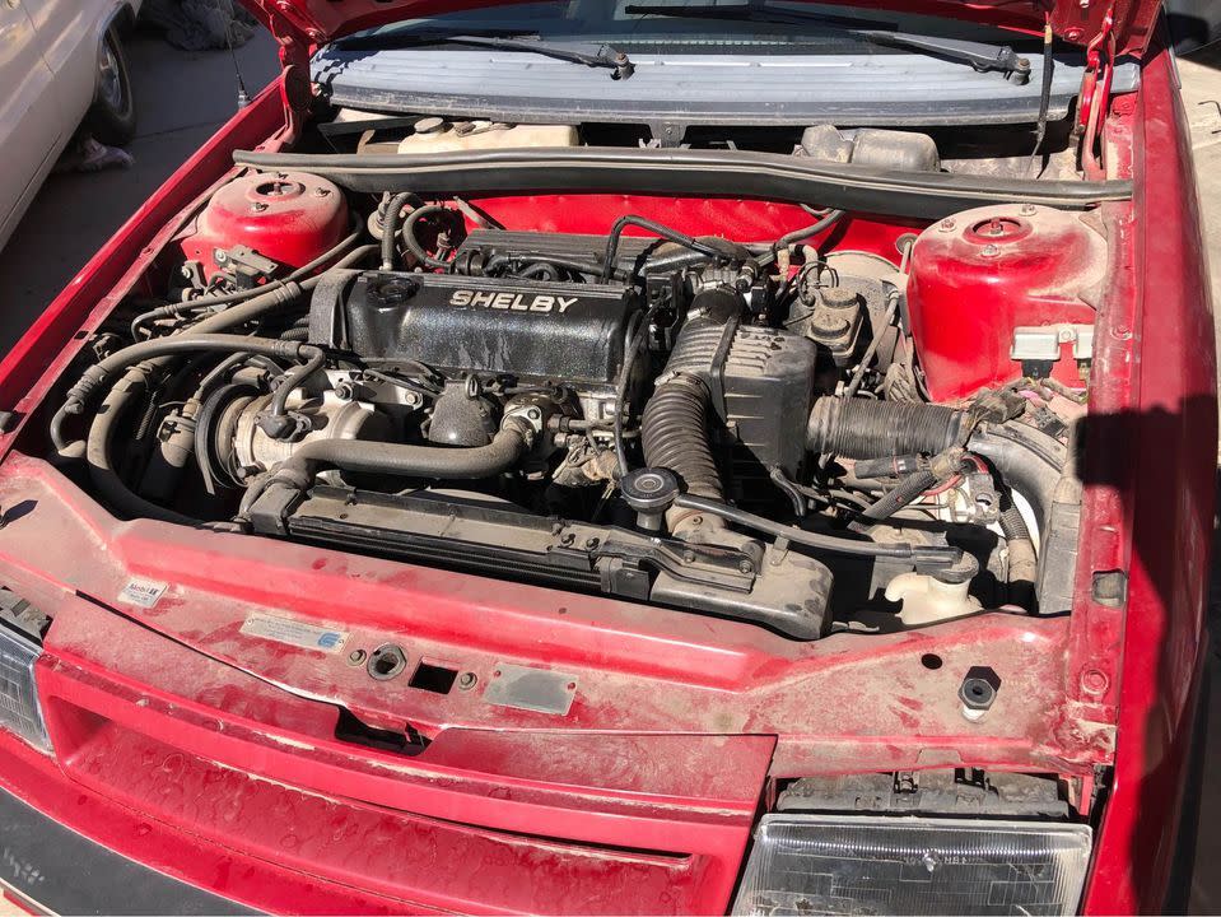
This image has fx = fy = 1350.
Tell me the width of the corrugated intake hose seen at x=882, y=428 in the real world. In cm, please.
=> 7.1cm
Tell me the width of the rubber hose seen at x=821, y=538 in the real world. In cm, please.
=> 1.8cm
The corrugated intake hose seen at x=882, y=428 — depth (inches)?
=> 66.9in
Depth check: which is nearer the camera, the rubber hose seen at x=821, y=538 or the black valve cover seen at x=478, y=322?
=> The rubber hose
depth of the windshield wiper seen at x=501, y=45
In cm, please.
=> 214.5cm
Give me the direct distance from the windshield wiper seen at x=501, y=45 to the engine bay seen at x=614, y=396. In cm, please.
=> 70.0cm
